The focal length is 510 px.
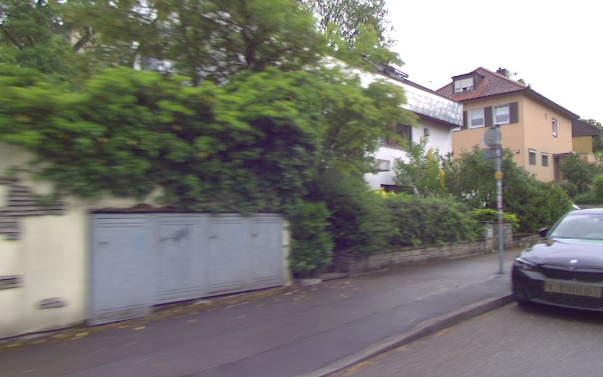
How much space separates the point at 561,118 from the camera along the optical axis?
39.9m

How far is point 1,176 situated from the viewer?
17.3 ft

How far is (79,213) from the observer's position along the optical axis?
5939mm

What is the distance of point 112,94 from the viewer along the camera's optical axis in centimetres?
603

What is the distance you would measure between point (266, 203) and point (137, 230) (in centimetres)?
238

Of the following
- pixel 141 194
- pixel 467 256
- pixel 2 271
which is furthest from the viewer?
pixel 467 256

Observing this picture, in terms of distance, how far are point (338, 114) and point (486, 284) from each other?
160 inches

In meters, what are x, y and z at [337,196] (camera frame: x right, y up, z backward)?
(0.71, -0.15, -10.19)

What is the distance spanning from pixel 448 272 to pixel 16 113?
7.98 metres

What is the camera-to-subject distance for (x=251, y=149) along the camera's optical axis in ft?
24.7

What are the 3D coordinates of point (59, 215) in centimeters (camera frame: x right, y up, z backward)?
(-277, -29, -576)

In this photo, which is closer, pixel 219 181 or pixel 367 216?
pixel 219 181

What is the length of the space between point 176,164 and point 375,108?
5753 millimetres

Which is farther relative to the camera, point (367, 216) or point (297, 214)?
point (367, 216)

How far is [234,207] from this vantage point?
769 cm

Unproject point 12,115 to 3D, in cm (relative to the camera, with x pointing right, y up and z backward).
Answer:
(-305, 74, -530)

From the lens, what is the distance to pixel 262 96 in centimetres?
747

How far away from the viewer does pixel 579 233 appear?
29.5 ft

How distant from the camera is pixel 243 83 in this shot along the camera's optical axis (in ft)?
27.4

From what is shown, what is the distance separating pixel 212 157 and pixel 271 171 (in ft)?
4.52

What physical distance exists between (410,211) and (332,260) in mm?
2544

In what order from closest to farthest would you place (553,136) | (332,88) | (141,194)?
(141,194), (332,88), (553,136)

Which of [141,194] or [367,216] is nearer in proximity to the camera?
[141,194]
